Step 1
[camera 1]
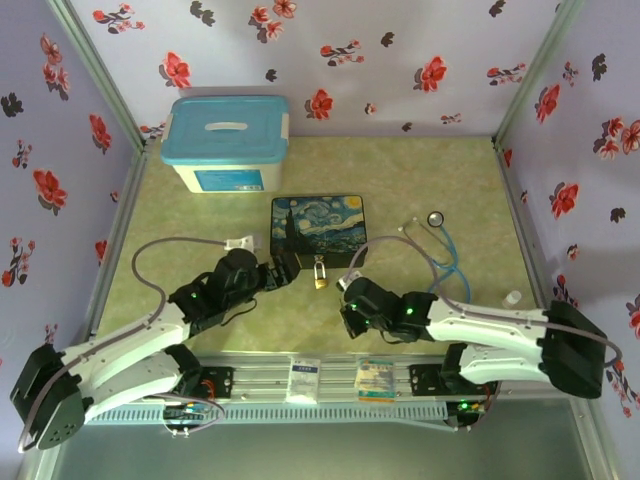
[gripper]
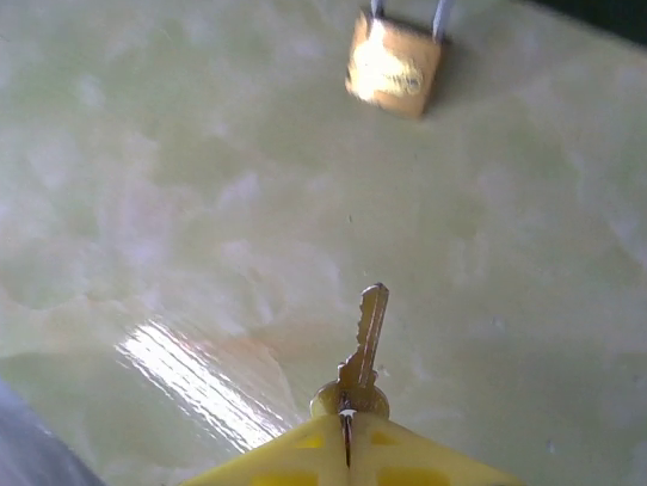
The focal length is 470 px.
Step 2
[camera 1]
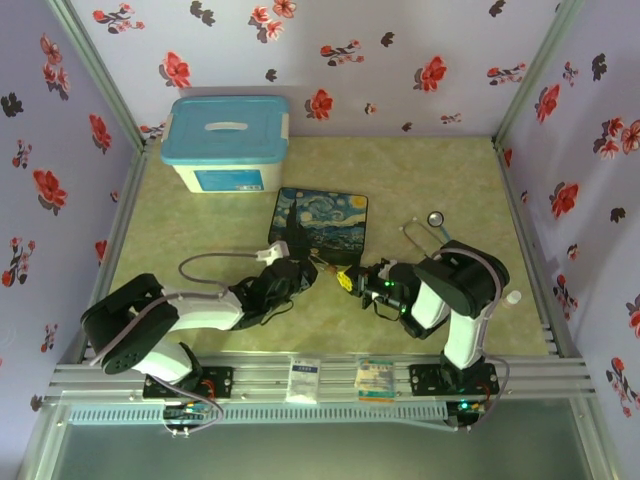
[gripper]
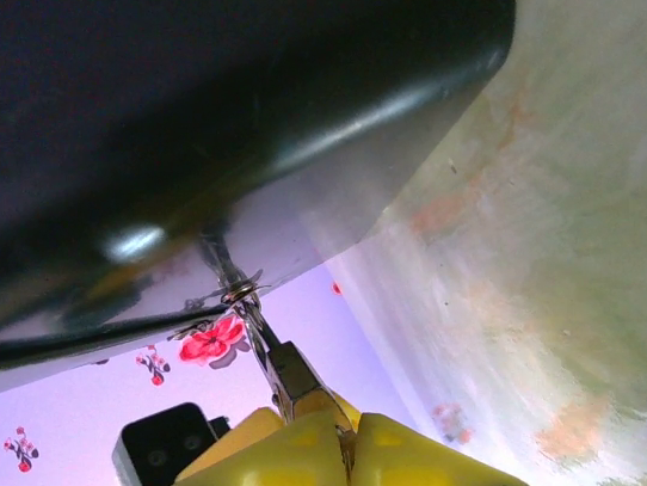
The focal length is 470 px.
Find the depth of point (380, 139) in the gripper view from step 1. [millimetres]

About 163mm

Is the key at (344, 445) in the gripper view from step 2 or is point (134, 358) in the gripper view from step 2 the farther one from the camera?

Point (134, 358) in the gripper view from step 2

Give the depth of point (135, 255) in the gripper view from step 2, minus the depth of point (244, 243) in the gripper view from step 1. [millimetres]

-115mm

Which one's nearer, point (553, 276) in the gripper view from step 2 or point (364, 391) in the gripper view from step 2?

Point (553, 276) in the gripper view from step 2

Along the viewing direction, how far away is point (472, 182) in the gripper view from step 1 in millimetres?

About 153mm

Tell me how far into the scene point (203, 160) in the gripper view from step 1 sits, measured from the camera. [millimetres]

About 177mm

